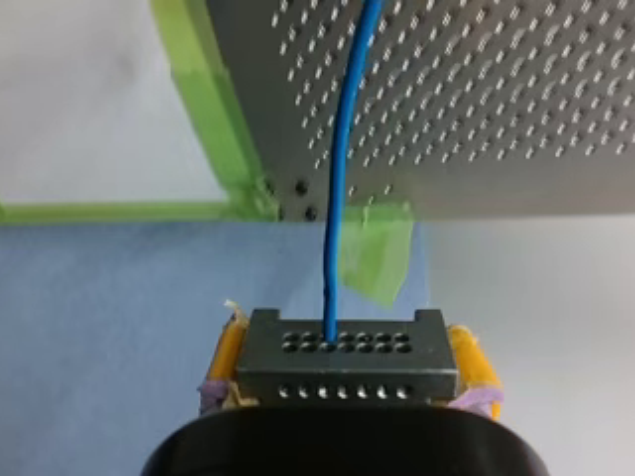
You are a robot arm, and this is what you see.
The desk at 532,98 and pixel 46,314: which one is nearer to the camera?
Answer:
desk at 532,98
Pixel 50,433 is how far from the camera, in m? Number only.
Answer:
0.756
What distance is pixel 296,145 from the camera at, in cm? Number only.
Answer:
45.8
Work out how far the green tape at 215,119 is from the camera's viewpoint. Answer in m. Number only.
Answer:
0.447
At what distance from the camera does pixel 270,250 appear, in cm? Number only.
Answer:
66.5
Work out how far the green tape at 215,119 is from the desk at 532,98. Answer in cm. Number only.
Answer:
22.5
